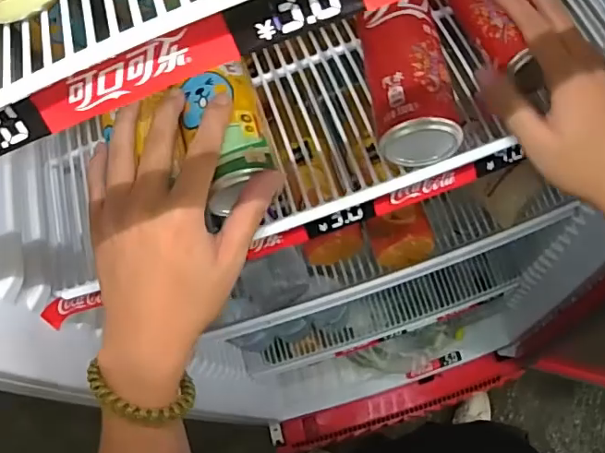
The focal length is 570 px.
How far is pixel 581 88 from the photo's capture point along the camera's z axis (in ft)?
1.06

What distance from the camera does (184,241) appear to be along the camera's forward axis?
1.043 ft

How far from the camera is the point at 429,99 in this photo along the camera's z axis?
34.0 cm

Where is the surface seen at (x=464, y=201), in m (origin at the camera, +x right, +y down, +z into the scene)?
(0.183, -0.026, 0.618)

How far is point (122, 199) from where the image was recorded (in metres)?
0.32

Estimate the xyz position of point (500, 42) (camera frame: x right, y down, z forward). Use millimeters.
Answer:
(140, -118, 354)

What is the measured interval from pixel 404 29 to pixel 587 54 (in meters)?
0.13

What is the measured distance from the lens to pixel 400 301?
1032 mm

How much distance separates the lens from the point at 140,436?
1.118ft

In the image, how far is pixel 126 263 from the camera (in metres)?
0.32

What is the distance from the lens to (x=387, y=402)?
1.21 metres

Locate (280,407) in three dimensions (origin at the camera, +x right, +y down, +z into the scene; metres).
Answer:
(-0.035, 0.393, 1.205)

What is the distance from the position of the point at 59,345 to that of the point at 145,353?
121 millimetres

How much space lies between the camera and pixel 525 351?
1.14 m
